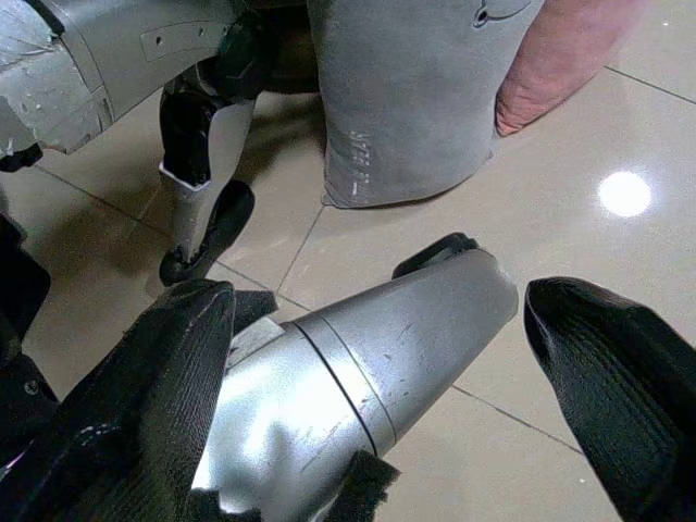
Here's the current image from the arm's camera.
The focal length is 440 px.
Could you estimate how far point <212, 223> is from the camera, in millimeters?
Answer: The camera is 640 millimeters from point <212, 223>.
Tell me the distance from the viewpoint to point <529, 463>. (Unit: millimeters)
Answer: The camera is 574 millimeters from point <529, 463>.
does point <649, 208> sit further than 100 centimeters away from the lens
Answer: no
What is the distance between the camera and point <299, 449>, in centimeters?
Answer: It's roughly 15.7 centimeters from the lens.
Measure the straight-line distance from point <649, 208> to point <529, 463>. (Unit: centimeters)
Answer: About 40.0 centimeters.
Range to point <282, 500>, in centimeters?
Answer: Estimated at 14.9 centimeters.
